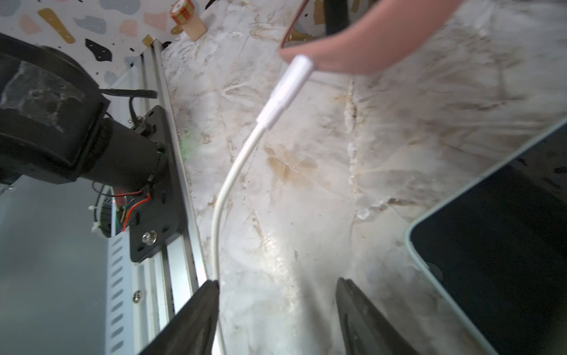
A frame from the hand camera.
Can you measure the spot at (413, 326) to the spot at (267, 80) (m)? Roughly is fine. Tell me briefly.
Around 0.23 meters, point to point.
Camera distance of the spot at (413, 326) (m)? Roughly is fine. Tell me briefly.
Around 0.11 meters.
How far from the camera would you say the spot at (222, 124) is (m)? Roughly is fine. Answer in a sentence.
Its depth is about 0.23 meters.
What is the distance between the camera and the spot at (267, 80) (m)? Roughly is fine. Answer in a sentence.
It's about 0.23 meters away.
